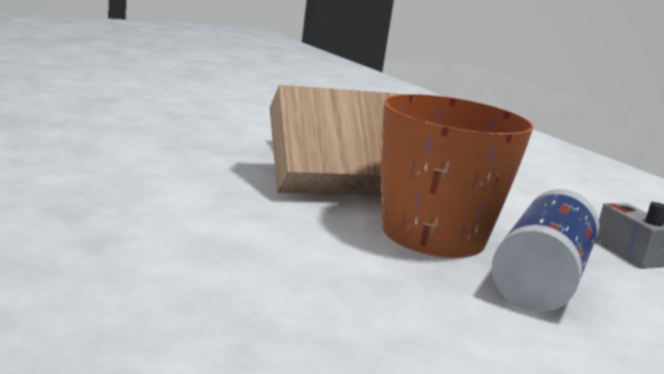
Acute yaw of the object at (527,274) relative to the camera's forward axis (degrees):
24
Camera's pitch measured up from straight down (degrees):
71
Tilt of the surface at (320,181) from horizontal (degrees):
47
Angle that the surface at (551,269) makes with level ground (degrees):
90
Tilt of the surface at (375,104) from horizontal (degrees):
43
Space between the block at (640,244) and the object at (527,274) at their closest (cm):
2.1
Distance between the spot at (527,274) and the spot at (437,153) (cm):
12.0
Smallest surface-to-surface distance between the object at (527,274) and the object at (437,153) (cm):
1.8
